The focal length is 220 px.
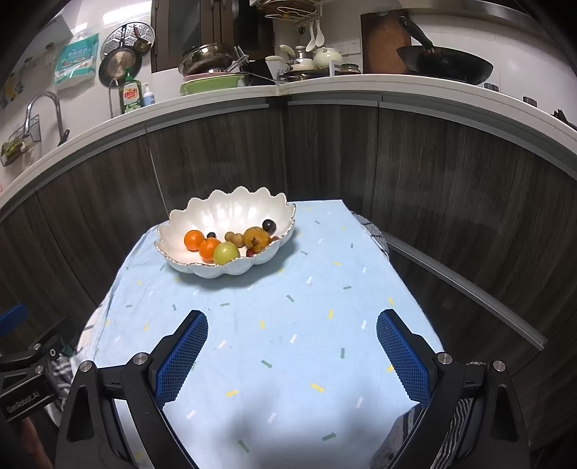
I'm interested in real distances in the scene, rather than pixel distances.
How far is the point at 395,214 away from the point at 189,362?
517 millimetres

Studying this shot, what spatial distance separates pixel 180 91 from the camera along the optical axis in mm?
746

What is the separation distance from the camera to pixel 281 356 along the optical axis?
10.00 inches

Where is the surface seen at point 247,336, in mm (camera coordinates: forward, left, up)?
(280, 60, -119)

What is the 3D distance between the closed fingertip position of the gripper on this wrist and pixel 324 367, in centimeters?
15.5

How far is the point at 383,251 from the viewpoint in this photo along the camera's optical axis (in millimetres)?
406

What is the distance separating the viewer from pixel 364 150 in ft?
1.576

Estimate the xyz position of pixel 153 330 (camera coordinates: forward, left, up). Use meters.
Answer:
(0.281, 0.216, -0.128)

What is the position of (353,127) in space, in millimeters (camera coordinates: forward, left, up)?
(473, -151, 296)

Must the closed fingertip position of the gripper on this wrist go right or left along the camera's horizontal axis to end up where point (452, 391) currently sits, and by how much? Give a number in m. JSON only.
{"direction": "right", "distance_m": 0.051}

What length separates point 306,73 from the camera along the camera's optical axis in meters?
0.917

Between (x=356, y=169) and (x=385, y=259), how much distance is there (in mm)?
270

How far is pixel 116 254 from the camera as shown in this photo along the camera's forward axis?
536 millimetres

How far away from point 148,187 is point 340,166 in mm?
549

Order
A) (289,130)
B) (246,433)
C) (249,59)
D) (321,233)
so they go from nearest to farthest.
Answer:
(246,433) < (321,233) < (289,130) < (249,59)

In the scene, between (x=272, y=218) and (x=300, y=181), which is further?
(x=300, y=181)

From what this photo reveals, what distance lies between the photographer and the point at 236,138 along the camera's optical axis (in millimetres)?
624

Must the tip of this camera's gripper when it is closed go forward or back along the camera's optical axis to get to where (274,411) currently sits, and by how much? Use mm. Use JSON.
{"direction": "forward", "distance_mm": 64}

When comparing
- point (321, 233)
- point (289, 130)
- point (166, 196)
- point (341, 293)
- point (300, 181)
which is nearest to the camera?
point (341, 293)

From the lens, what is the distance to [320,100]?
50.9 centimetres

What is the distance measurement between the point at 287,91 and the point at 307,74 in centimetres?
58.6

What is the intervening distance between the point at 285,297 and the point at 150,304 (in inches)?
9.41

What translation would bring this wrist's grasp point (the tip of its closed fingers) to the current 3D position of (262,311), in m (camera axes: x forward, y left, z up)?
(0.186, 0.043, -0.056)

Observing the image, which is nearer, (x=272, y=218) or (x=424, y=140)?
(x=424, y=140)

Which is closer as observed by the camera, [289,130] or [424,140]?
[424,140]

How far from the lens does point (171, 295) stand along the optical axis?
0.342 metres

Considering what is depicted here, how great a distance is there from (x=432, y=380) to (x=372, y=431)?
0.181 metres
